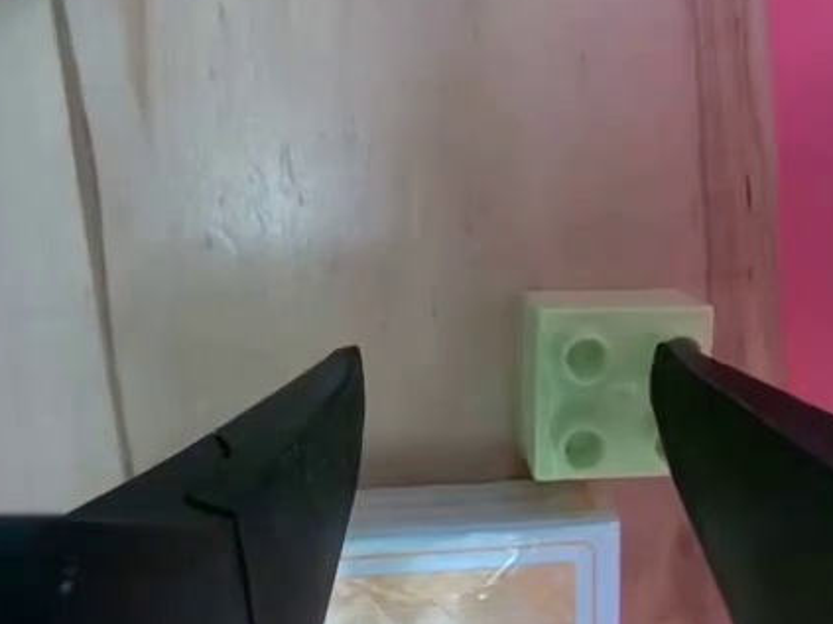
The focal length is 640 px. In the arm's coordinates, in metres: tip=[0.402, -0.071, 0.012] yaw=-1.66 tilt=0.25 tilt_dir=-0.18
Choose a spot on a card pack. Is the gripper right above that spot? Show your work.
Card pack: pixel (465, 583)
Going straight down, the gripper lands at: (521, 378)
Offset right in the picture ~ -0.010 m
Offset up in the picture ~ -0.037 m
Picture right, in the arm's axes = (cos(yaw), sin(yaw)) = (cos(-1.66), sin(-1.66)) = (-0.089, -0.996)
Picture up, in the arm's axes = (-sin(yaw), cos(yaw)) = (0.996, -0.089)
Move = offset right * picture right + offset up * picture up = -0.010 * (-0.089, -0.996) + (-0.037) * (0.996, -0.089) = (-0.036, 0.013) m
Target = tip + move = (0.402, -0.071) + (-0.036, 0.013) = (0.366, -0.058) m
Distance to move = sqrt((-0.036)**2 + 0.013**2) = 0.038 m
Lined up (within 0.02 m)? 0.038 >= 0.02, so no
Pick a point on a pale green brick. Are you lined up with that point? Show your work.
Pale green brick: pixel (617, 406)
Going straight down, the gripper lands at: (521, 378)
Offset right in the picture ~ 0.017 m
Offset up in the picture ~ -0.004 m
Picture right, in the arm's axes = (cos(yaw), sin(yaw)) = (cos(-1.66), sin(-1.66)) = (-0.089, -0.996)
Picture up, in the arm's axes = (-sin(yaw), cos(yaw)) = (0.996, -0.089)
Move = offset right * picture right + offset up * picture up = 0.017 * (-0.089, -0.996) + (-0.004) * (0.996, -0.089) = (-0.005, -0.017) m
Target = tip + move = (0.402, -0.071) + (-0.005, -0.017) = (0.397, -0.088) m
Distance to move = sqrt((-0.005)**2 + (-0.017)**2) = 0.018 m
Lined up (within 0.02 m)? 0.018 < 0.02, so yes
